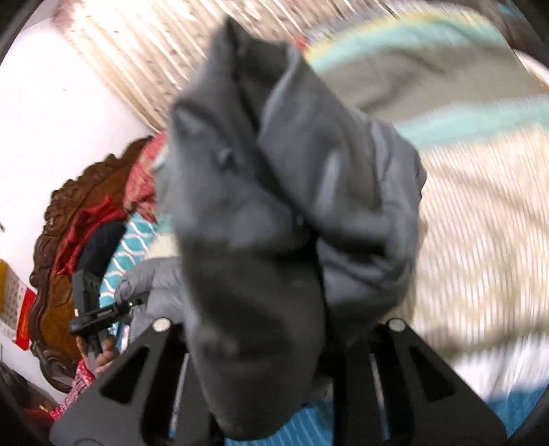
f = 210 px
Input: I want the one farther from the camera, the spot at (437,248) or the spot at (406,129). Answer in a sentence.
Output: That would be the spot at (406,129).
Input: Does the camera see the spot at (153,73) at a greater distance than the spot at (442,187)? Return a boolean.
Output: True
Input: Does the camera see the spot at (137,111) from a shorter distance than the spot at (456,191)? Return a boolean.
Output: False
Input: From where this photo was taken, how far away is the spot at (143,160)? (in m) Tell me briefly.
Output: Looks like 0.874 m.
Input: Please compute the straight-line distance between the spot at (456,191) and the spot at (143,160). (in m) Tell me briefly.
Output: About 1.146 m apart.
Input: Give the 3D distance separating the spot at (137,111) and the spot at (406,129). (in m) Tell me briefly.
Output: Around 1.707 m.
